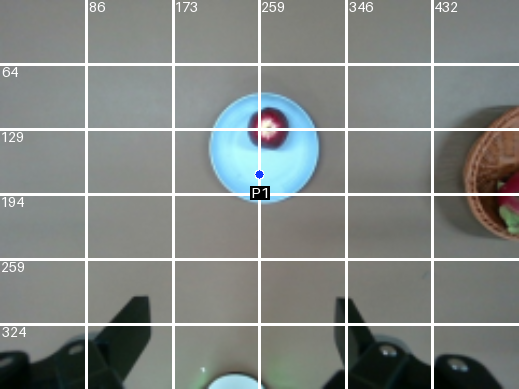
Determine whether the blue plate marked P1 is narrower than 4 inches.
no

